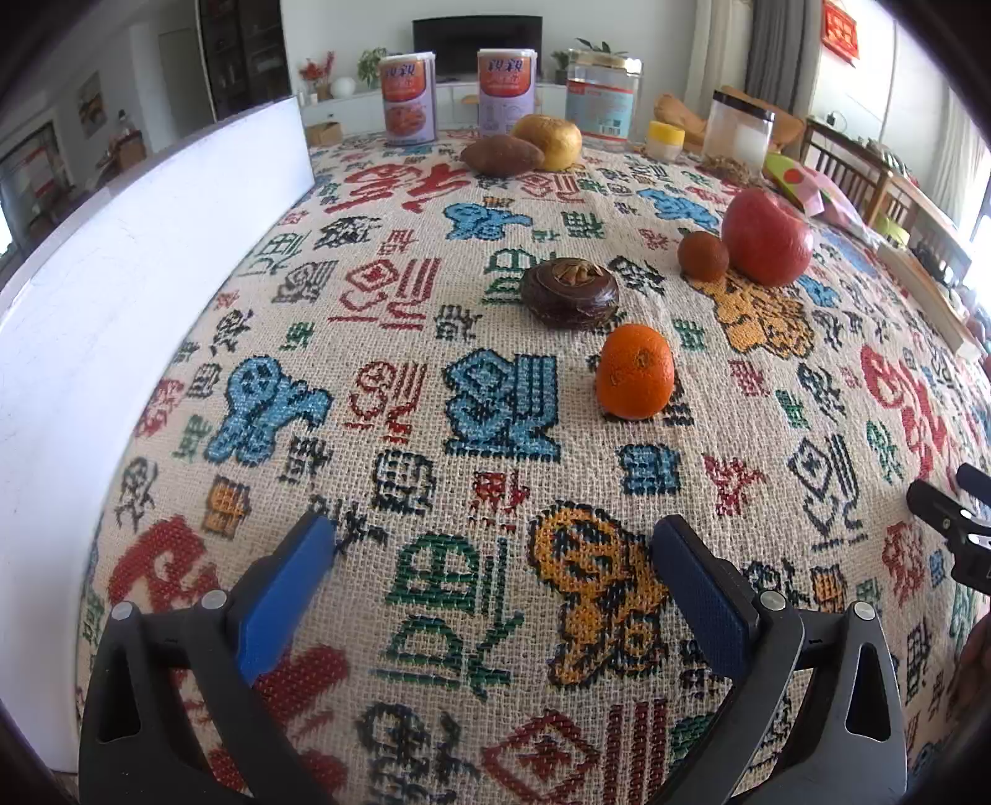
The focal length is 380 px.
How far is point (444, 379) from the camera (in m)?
0.145
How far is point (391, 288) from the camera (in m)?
0.181
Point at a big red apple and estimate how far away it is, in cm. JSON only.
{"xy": [767, 238], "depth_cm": 16.4}
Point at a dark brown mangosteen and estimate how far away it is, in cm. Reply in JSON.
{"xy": [570, 291], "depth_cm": 14.7}
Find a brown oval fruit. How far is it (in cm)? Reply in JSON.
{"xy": [502, 154], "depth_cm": 25.6}
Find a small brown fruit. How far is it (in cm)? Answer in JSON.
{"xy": [702, 256], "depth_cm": 17.7}
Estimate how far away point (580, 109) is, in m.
0.320
